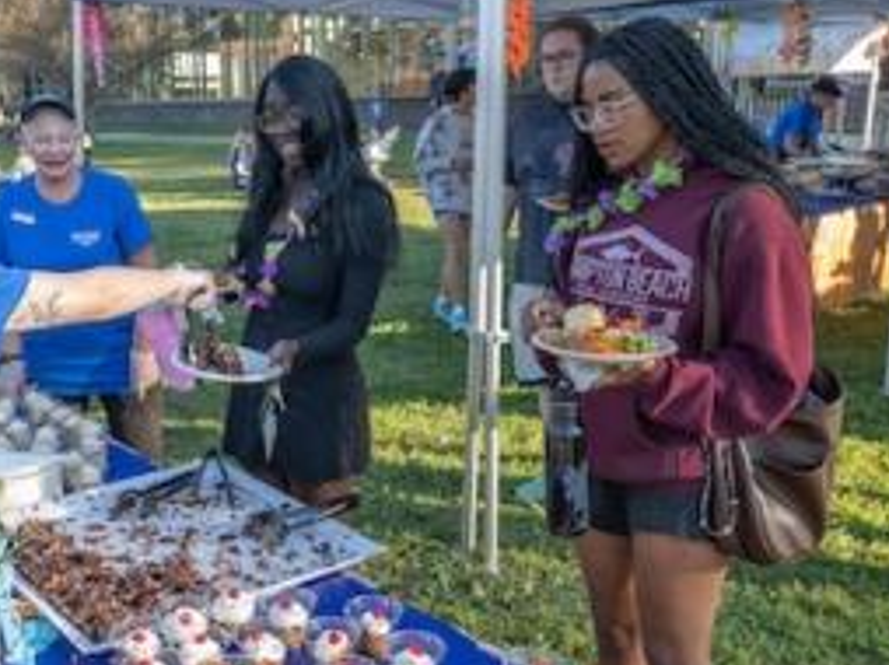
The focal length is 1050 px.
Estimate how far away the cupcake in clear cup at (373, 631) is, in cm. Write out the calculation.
Endpoints: (377, 594), (377, 660)
Real span ≈ 14.0 cm
Apparent span = 660 - 594 = 66 px
Depth = focal length * real span / apparent span = 1050 * 14.0 / 66 = 222.7 cm
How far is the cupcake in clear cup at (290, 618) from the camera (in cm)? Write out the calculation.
Endpoints: (290, 589), (290, 648)
Real span ≈ 12.8 cm
Apparent span = 648 - 589 = 59 px
Depth = focal length * real span / apparent span = 1050 * 12.8 / 59 = 227.8 cm
